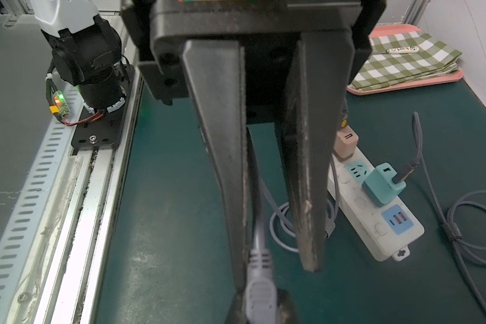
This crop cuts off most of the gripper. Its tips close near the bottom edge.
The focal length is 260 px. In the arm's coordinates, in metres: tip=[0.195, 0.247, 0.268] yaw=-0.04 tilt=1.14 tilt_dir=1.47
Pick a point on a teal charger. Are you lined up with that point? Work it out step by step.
Teal charger: at (380, 185)
Going straight down, the gripper lands at: (259, 308)
Error right in the image ≈ 0.196 m
Error up in the image ≈ 0.186 m
Image right, in the arm's axes = (cos(yaw), sin(yaw)) = (cos(-0.04), sin(-0.04)) = (0.999, -0.040)
Image up, in the arm's axes = (-sin(yaw), cos(yaw)) = (0.040, 0.999)
Move = error right * image right + error up * image up = 0.196 * (0.999, -0.040) + 0.186 * (0.040, 0.999) = (0.203, 0.178) m
New position = tip + move = (0.195, 0.247) + (0.203, 0.178) = (0.398, 0.425) m
Length of the move = sqrt(0.203^2 + 0.178^2) = 0.270 m
Lined up (within 0.02 m)? 0.270 >= 0.02, so no
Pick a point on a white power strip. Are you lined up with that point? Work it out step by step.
White power strip: at (397, 238)
Going straight down, the gripper lands at: (259, 308)
Error right in the image ≈ 0.220 m
Error up in the image ≈ 0.129 m
Image right, in the arm's axes = (cos(yaw), sin(yaw)) = (cos(-0.04), sin(-0.04)) = (0.999, -0.040)
Image up, in the arm's axes = (-sin(yaw), cos(yaw)) = (0.040, 0.999)
Move = error right * image right + error up * image up = 0.220 * (0.999, -0.040) + 0.129 * (0.040, 0.999) = (0.225, 0.120) m
New position = tip + move = (0.195, 0.247) + (0.225, 0.120) = (0.420, 0.367) m
Length of the move = sqrt(0.225^2 + 0.120^2) = 0.255 m
Lined up (within 0.02 m)? 0.255 >= 0.02, so no
